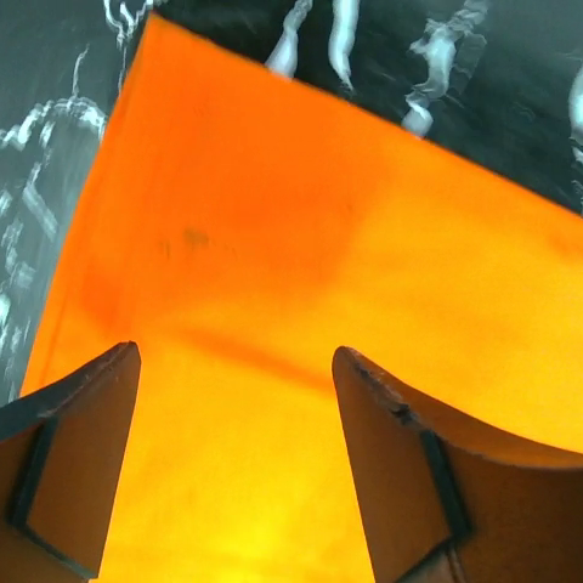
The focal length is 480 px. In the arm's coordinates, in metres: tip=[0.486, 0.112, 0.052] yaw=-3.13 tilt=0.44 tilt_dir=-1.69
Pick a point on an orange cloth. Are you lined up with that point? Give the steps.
Orange cloth: pixel (260, 227)
Where the gripper would land: (232, 311)
Error right in the image: about 0.009 m
Error up in the image: about 0.033 m
Image right, in the arm's axes = (cos(yaw), sin(yaw)) = (cos(-3.13), sin(-3.13)) = (-1.000, -0.012)
Image up, in the arm's axes = (-sin(yaw), cos(yaw)) = (0.012, -1.000)
Move = error right * image right + error up * image up = 0.009 * (-1.000, -0.012) + 0.033 * (0.012, -1.000) = (-0.009, -0.033) m
Goal = tip + move = (0.486, 0.112) + (-0.009, -0.033) = (0.477, 0.079) m
Distance to move = sqrt((-0.009)^2 + (-0.033)^2) = 0.034 m
Lined up (within 0.02 m)? 0.034 >= 0.02, so no
